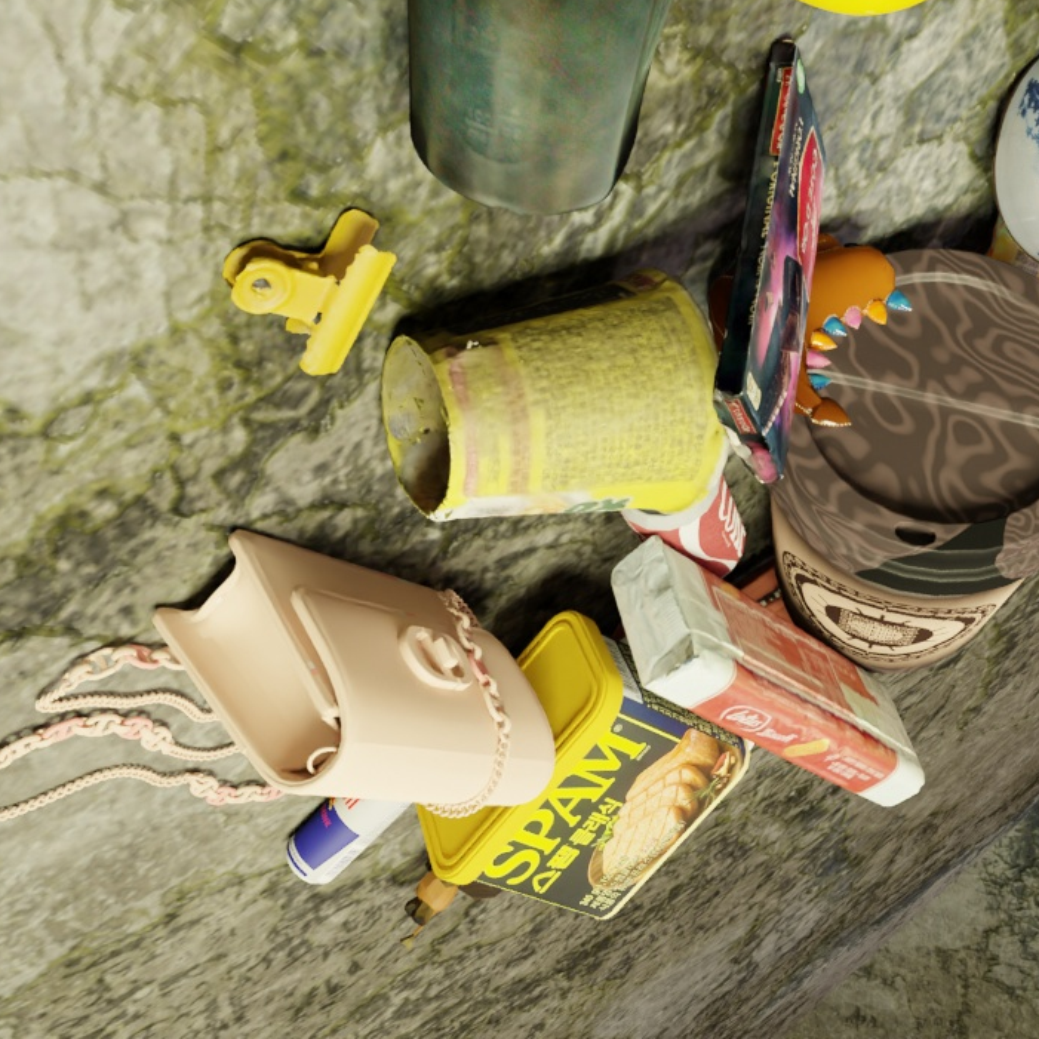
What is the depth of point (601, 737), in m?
0.65
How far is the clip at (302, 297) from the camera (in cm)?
44.3
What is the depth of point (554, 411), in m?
0.47
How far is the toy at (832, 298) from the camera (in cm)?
59.6
